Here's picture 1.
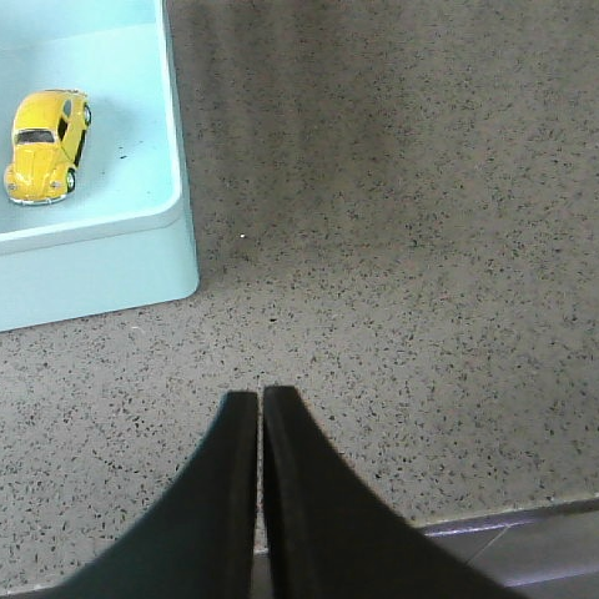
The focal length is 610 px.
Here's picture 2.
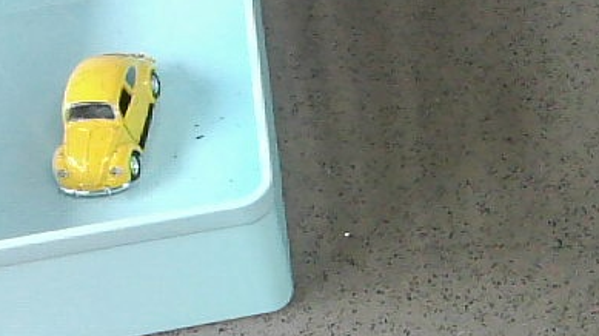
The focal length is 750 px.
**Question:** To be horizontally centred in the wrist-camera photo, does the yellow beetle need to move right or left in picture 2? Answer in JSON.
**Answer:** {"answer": "right"}

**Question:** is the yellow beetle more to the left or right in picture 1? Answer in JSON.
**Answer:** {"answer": "left"}

